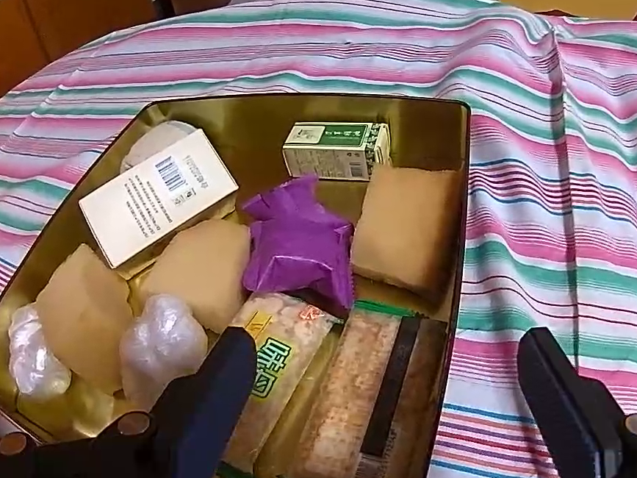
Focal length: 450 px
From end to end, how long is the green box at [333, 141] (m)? The longest measurement of the green box at [333, 141] is around 0.076 metres.
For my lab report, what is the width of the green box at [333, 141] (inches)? Measured across, the green box at [333, 141] comes to 1.6 inches.
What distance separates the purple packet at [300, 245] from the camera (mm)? Along the camera's viewing axis, the purple packet at [300, 245] is 235 millimetres out.
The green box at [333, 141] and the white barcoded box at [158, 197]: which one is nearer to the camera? Checking the green box at [333, 141] against the white barcoded box at [158, 197], the one with less depth is the white barcoded box.
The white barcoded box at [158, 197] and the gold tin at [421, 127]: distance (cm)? The white barcoded box at [158, 197] and the gold tin at [421, 127] sit about 18.4 centimetres from each other.
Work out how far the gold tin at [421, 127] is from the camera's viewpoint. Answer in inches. The gold tin at [421, 127] is at a depth of 12.4 inches.
